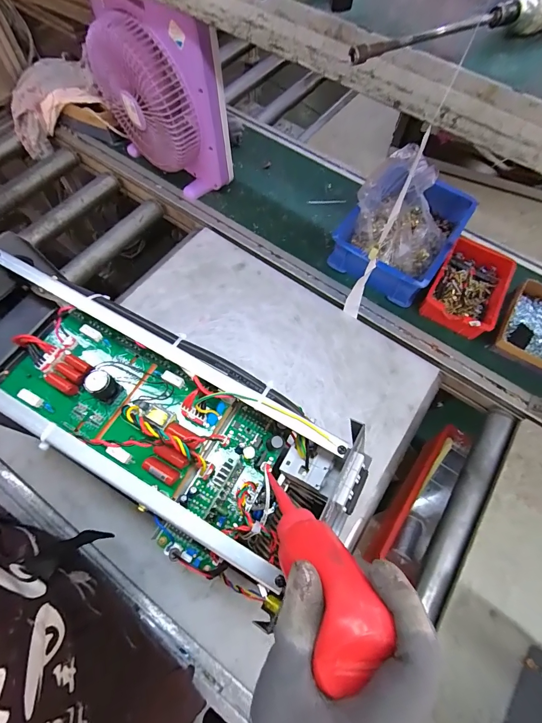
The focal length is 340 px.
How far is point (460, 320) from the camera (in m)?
0.68
